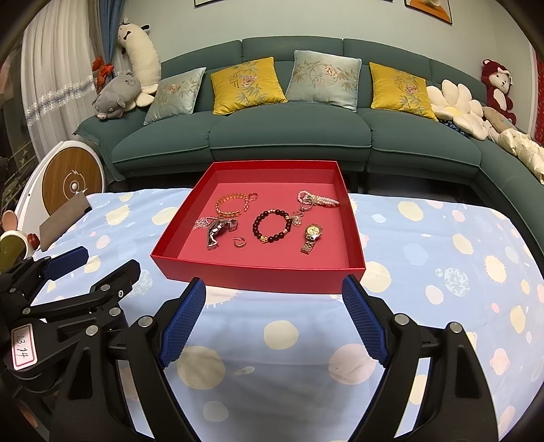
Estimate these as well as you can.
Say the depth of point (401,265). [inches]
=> 9.3 inches.
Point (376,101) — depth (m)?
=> 0.951 meters.
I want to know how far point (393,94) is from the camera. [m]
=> 0.884 meters.
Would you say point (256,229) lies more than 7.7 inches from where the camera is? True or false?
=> True.
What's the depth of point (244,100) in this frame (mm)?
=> 1023 millimeters.
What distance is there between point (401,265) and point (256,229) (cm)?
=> 21.3 centimeters.
